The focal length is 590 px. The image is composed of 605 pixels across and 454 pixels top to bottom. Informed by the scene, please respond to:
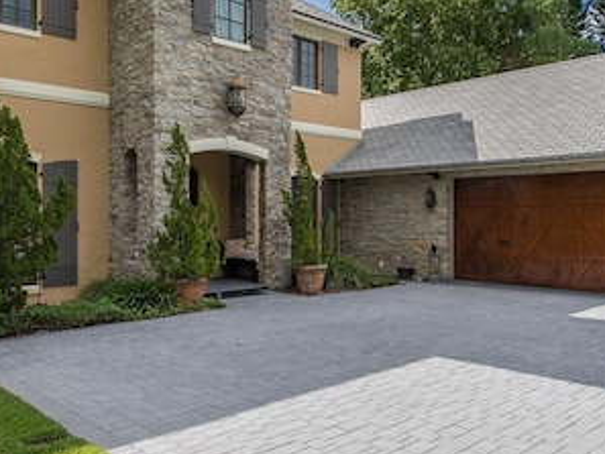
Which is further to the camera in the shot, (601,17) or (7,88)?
(601,17)

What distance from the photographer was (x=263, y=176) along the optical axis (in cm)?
1248

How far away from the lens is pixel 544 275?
41.2ft

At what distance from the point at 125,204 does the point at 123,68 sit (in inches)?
101

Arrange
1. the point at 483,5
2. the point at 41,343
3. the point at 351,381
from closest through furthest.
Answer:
the point at 351,381 → the point at 41,343 → the point at 483,5

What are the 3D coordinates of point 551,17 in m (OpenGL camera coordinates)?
(11.16, 9.39, -25.52)

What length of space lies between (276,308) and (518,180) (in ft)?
21.0

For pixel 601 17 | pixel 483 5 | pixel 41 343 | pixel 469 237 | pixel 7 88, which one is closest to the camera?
pixel 41 343

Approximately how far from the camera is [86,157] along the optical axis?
37.3ft

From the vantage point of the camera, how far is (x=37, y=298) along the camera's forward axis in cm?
1054

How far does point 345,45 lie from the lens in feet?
51.6

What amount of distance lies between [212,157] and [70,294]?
552 centimetres

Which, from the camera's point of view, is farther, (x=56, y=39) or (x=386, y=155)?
(x=386, y=155)

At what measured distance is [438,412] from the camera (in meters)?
4.88

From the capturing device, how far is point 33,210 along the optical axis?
27.0ft

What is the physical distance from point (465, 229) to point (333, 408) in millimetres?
9732

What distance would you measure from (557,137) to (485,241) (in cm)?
292

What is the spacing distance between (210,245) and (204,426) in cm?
599

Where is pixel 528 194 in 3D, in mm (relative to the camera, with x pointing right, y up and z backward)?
(5041, 730, -12760)

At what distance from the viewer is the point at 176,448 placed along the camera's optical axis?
13.8 feet

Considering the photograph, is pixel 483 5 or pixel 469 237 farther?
pixel 483 5

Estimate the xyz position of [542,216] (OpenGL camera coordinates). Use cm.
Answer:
(528, 23, -1256)

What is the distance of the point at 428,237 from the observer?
14.3 metres
